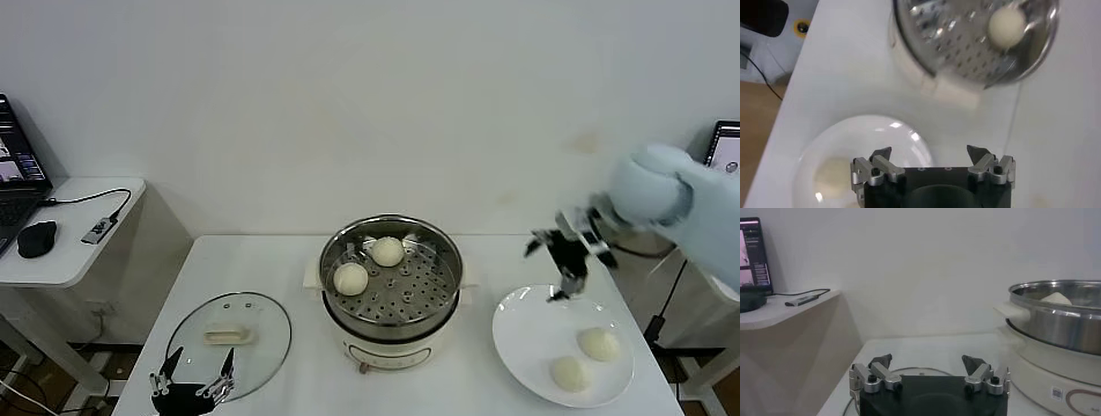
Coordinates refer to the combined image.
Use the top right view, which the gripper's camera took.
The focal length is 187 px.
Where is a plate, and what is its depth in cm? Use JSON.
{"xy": [861, 150], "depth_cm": 43.1}
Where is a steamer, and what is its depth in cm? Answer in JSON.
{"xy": [966, 39], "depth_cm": 36.0}
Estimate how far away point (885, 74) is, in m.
0.46
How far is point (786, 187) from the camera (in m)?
0.39
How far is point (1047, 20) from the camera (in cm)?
35.0
